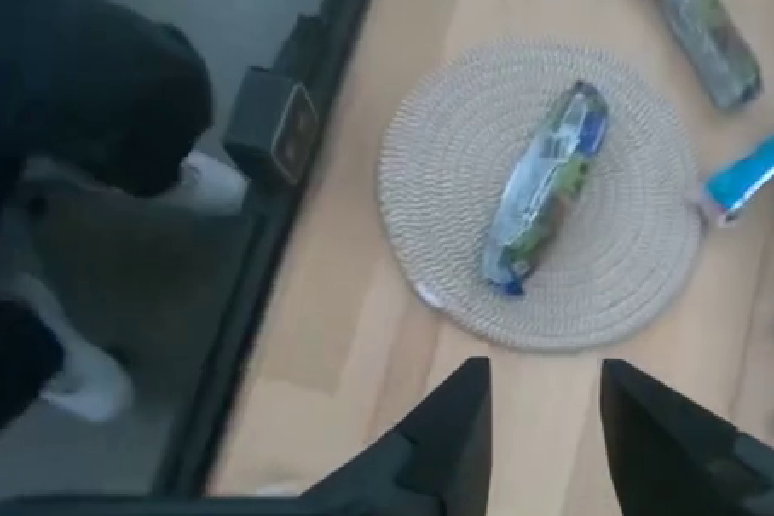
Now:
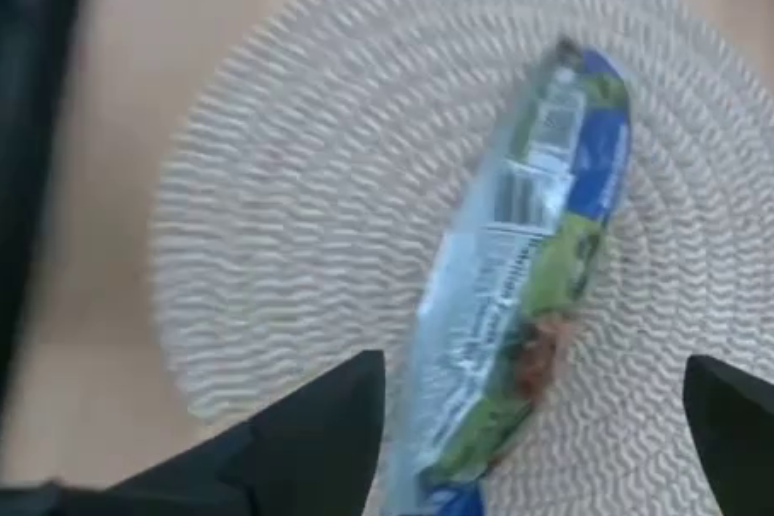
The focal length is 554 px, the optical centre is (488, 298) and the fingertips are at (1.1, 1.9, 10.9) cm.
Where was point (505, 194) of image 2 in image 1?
[547, 146]
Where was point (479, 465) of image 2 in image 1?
[526, 263]
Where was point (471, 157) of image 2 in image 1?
[531, 132]
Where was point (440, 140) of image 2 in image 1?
[518, 123]
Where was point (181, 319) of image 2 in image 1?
[390, 187]
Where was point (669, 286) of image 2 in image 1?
[623, 205]
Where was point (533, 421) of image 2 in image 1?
[554, 248]
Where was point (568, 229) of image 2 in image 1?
[575, 159]
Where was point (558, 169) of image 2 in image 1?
[572, 135]
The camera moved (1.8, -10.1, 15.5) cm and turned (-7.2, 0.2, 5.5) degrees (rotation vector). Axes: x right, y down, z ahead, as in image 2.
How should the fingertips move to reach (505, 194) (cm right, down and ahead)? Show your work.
Match in image 1: (547, 146)
Lens distortion: small
Without the rotation = (547, 146) rotated by (7.2, -0.2, -5.5) degrees = (529, 63)
Disparity in y = 63 − 194 = -131 px
Pixels from centre = 63 − 298 = -235 px
Depth = (focal length × move down − pixels from centre × move ahead) / disparity = (554 × (-10.1) − (-235) × 15.5) / (-131) = (-5595.4 − (-3642.5)) / (-131) = -1952.9 / (-131) = 14.9 cm
Right of the camera = (x − centre x) × depth / focal length = (505 − 488) × 14.9 / 554 = 0.5 cm
Down from the camera = (y − centre y) × depth / focal length = (194 − 298) × 14.9 / 554 = -2.8 cm
Offset = (right, down, depth) − fingertips = (0.5, -2.8, 14.9) − (1.1, 1.9, 10.9) = (-0.6, -4.7, 4.0) cm
Would the fingertips close on that exact spot? no
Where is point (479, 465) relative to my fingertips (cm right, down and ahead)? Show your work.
Match in image 1: (526, 263)
Lens distortion: small
Without the rotation = (526, 263) rotated by (7.2, -0.2, -5.5) degrees = (518, 189)
Disparity in y = 189 − 465 = -276 px
Pixels from centre = 189 − 298 = -109 px
Depth = (focal length × move down − pixels from centre × move ahead) / disparity = (554 × (-10.1) − (-109) × 15.5) / (-276) = (-5595.4 − (-1689.5)) / (-276) = -3905.9 / (-276) = 14.2 cm
Right of the camera = (x − centre x) × depth / focal length = (479 − 488) × 14.2 / 554 = -0.2 cm
Down from the camera = (y − centre y) × depth / focal length = (465 − 298) × 14.2 / 554 = 4.3 cm
Offset = (right, down, depth) − fingertips = (-0.2, 4.3, 14.2) − (1.1, 1.9, 10.9) = (-1.3, 2.4, 3.3) cm
Would the fingertips close on that exact spot? no
